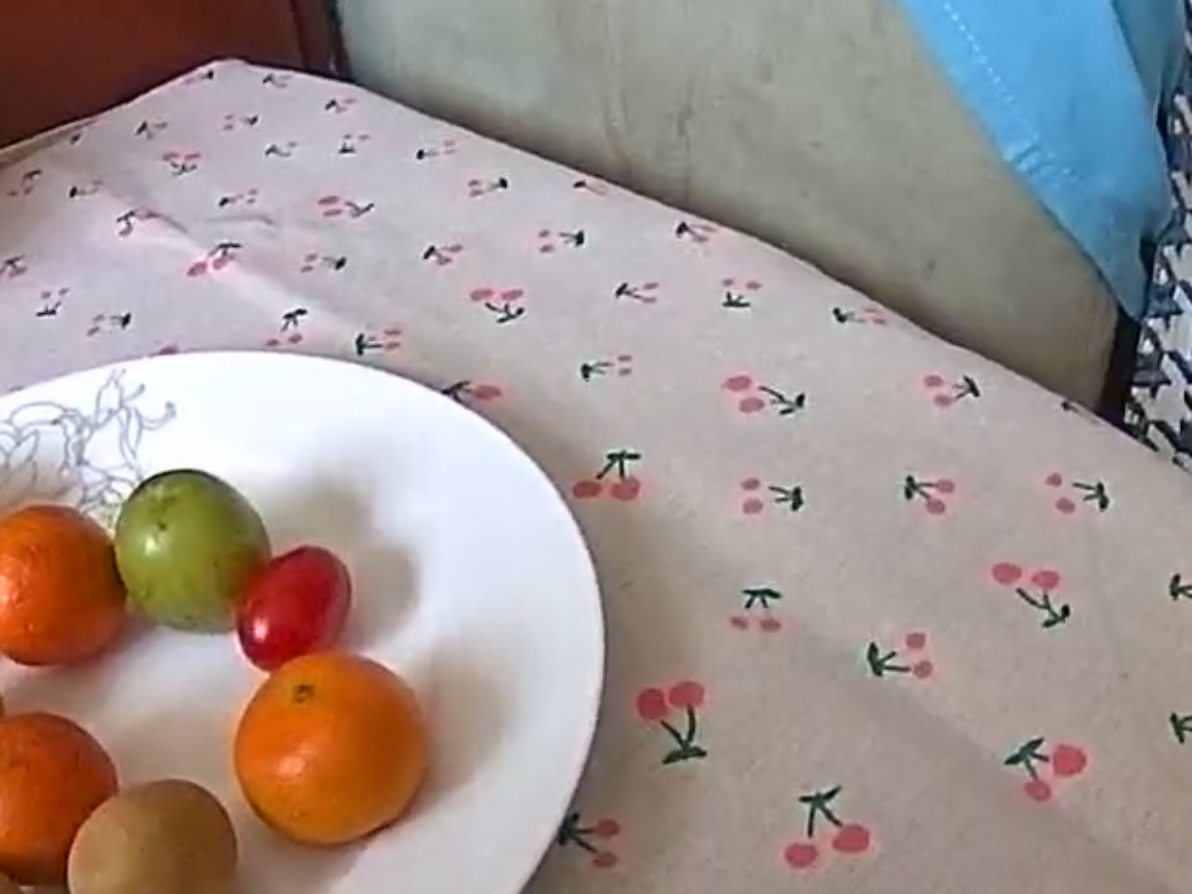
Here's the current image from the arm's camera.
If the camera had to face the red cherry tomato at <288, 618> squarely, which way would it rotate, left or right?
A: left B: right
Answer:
A
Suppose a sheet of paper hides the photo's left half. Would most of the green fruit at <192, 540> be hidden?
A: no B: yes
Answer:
B
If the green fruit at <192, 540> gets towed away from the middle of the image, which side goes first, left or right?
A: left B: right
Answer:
A
